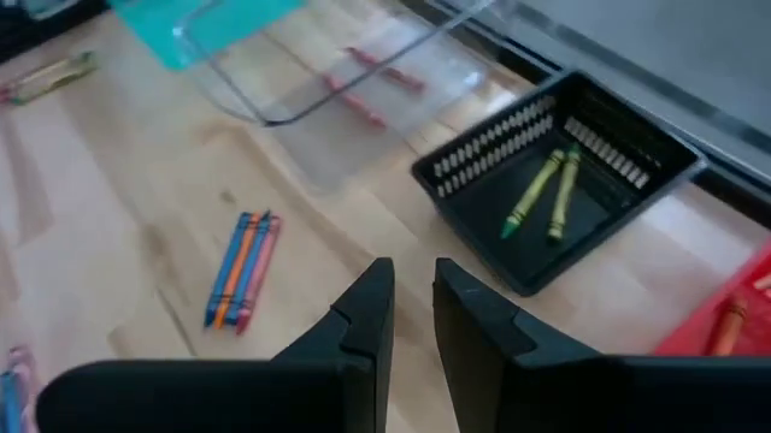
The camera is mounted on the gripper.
**Question:** Placing a thin print of this photo face up on a lightbox and looking down, which side would the pink-red crayon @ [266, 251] appear on: left or right?
**Answer:** Left.

**Question:** Scanning sideways across the image, starting from which edge, right or left, would the pink-red crayon turn up sooner?
**Answer:** Left.

